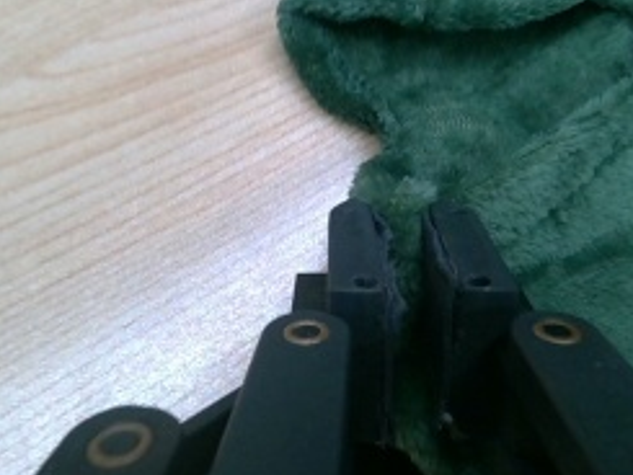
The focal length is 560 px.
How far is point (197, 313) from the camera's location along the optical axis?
0.379ft

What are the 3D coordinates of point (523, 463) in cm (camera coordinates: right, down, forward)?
(2.5, 2.8, 6.8)

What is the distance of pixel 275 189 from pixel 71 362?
2.10 inches

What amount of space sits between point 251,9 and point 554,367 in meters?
0.112

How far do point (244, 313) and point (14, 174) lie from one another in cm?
5.8

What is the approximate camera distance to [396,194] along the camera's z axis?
9.7 cm

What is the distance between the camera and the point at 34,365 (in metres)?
0.111

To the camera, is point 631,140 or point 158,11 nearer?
point 631,140

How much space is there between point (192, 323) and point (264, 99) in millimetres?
54

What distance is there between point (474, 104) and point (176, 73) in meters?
0.068

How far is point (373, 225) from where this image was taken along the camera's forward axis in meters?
0.091

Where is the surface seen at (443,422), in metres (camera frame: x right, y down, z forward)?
(0.018, 0.026, 0.081)

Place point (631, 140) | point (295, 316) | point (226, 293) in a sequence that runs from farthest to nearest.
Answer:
point (226, 293), point (631, 140), point (295, 316)

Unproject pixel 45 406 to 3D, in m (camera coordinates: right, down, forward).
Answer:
(-0.051, 0.032, 0.109)

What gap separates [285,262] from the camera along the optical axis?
4.70 inches

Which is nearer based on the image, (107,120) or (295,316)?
(295,316)

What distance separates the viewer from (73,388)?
0.360ft

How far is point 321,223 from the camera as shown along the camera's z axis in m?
0.123

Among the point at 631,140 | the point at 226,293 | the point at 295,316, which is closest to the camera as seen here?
the point at 295,316

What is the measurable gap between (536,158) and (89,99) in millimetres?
97

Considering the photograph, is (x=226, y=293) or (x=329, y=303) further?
(x=226, y=293)

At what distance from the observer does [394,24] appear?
116 mm

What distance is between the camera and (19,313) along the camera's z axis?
0.371 feet
